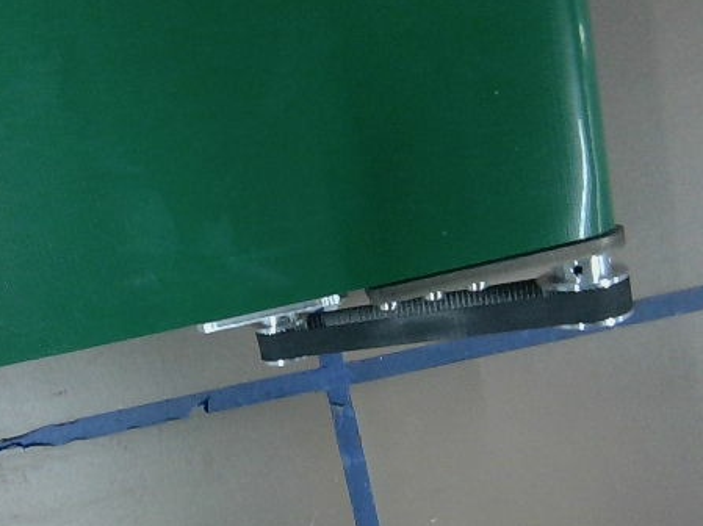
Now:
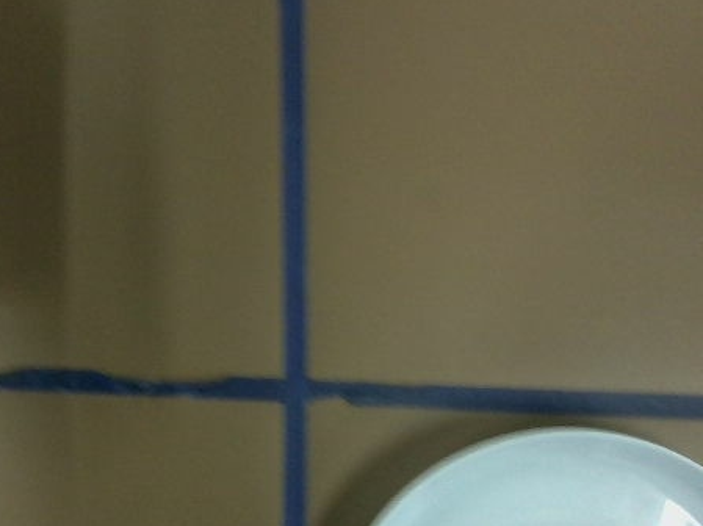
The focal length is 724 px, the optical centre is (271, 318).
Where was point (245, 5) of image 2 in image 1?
out of view
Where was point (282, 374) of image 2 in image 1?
out of view
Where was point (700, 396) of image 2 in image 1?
out of view
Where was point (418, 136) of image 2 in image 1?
out of view
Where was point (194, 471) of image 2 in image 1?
out of view
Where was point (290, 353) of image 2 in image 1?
out of view
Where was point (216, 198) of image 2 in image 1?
out of view
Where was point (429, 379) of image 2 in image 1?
out of view
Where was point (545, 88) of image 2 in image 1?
out of view
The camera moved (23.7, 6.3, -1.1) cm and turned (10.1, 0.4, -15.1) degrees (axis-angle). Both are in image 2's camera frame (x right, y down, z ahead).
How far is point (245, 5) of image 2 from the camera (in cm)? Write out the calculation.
In image 1: out of view, so can't triangulate
Depth ≈ 29.1 cm
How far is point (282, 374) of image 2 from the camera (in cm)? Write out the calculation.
In image 1: out of view, so can't triangulate
Depth ≈ 29.7 cm
